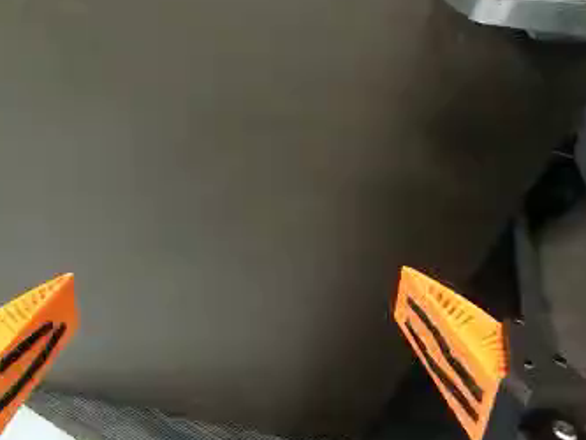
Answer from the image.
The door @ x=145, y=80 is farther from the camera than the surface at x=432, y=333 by 25.7 cm.
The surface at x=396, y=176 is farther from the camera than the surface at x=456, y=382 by 36.2 cm.
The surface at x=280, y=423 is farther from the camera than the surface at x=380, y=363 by 16.9 cm.
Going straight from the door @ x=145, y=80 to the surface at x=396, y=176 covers 30.7 cm.
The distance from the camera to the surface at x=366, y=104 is 44.9 cm.
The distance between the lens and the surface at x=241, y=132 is 46.8 cm.
